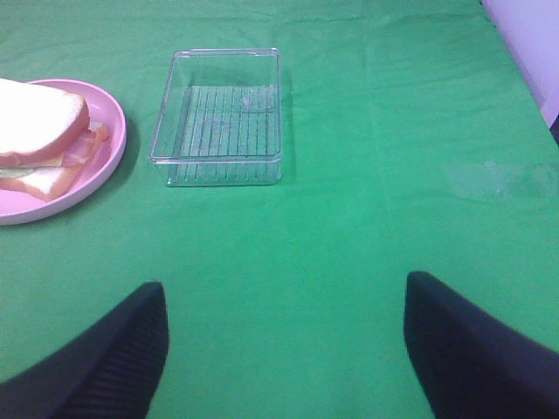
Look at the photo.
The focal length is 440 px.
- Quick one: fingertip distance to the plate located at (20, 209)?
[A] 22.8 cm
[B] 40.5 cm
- B
